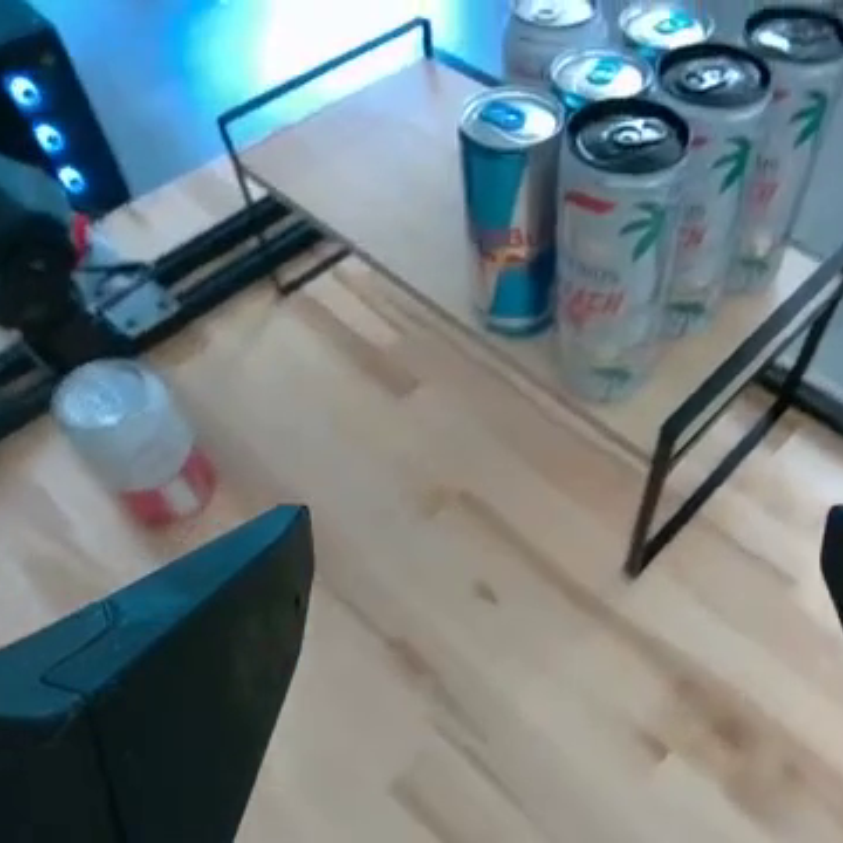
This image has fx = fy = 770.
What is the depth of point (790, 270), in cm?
49.2
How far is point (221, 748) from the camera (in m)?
0.079
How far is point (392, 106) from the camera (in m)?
0.617
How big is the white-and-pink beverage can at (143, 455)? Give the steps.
Actual span ≈ 12.4 cm
Edge pixels: (89, 364), (180, 517)
Span in pixels = √((180 - 89)² + (517 - 364)²) = 178 px
